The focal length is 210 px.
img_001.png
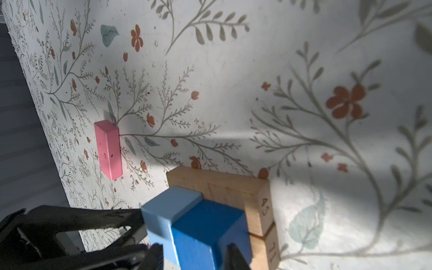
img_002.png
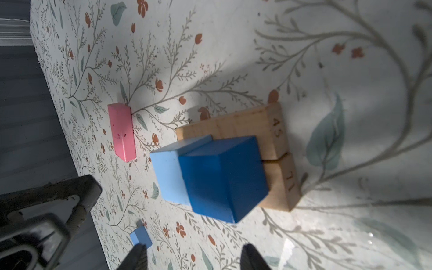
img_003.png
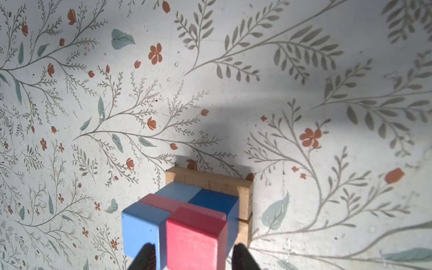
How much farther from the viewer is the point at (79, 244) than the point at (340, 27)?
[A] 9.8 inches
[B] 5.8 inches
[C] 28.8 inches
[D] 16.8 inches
[B]
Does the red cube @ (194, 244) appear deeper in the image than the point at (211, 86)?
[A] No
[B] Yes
[A]
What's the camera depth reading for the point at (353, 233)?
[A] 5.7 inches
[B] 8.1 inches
[A]
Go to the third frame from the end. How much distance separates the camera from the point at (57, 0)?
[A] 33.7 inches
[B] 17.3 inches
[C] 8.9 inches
[C]
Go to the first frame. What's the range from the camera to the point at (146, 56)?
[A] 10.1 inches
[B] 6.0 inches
[B]
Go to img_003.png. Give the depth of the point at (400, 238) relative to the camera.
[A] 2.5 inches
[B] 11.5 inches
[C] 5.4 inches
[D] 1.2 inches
[C]
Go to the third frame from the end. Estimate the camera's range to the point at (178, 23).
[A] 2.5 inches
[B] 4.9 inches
[B]
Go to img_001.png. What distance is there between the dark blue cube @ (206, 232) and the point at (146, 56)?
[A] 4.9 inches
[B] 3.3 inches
[A]
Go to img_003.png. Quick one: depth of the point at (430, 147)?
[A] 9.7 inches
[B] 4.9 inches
[B]
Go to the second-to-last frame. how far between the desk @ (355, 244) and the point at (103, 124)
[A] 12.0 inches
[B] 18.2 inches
[A]
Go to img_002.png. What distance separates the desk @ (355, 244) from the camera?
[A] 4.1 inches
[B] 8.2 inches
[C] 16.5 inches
[A]
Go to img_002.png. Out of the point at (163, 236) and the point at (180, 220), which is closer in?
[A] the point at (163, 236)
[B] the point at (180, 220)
[B]
